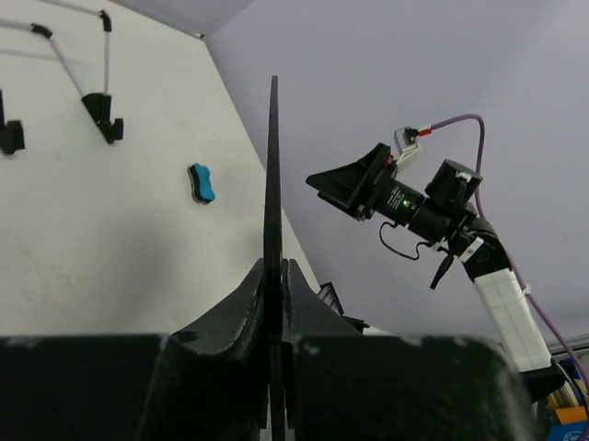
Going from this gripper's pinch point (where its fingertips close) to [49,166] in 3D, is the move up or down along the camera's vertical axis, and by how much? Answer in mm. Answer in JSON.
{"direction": "up", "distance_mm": 86}

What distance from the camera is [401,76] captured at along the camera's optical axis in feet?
2.697

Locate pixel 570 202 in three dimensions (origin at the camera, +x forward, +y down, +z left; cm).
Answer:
(75.4, -4.7, -58.6)

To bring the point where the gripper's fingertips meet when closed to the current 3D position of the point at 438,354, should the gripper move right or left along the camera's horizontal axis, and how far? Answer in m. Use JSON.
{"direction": "right", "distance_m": 0.018}

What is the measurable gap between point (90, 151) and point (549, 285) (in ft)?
3.061

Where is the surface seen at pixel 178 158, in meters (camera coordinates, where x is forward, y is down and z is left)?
(0.638, -0.117, 0.202)

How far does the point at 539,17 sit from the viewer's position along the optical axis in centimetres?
71.2

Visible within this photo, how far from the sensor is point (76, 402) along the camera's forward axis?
0.031 metres

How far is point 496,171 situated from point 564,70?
0.743 ft

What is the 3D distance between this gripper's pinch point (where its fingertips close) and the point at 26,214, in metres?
0.363

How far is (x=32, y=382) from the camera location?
3.2cm

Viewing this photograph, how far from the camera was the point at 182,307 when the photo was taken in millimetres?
519

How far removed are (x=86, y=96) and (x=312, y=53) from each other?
56.4cm

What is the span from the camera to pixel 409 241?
0.891m

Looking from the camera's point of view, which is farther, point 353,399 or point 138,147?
point 138,147

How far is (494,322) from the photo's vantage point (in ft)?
1.725

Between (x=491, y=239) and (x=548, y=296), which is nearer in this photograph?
(x=491, y=239)

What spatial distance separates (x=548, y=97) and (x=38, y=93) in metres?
0.895

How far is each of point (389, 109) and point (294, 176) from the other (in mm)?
291

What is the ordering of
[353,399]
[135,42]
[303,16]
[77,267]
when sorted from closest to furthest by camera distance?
1. [353,399]
2. [77,267]
3. [135,42]
4. [303,16]

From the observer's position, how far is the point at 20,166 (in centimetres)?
39.5

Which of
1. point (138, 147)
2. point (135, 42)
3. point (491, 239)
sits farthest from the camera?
point (135, 42)

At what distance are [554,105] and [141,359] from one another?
0.925m

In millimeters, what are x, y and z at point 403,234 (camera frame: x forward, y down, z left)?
(893, 25, -274)

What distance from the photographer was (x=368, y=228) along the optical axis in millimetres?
922

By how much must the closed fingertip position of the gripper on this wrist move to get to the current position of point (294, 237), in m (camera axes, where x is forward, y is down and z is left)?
(0.767, 0.015, -0.009)

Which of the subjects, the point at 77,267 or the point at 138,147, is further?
the point at 138,147
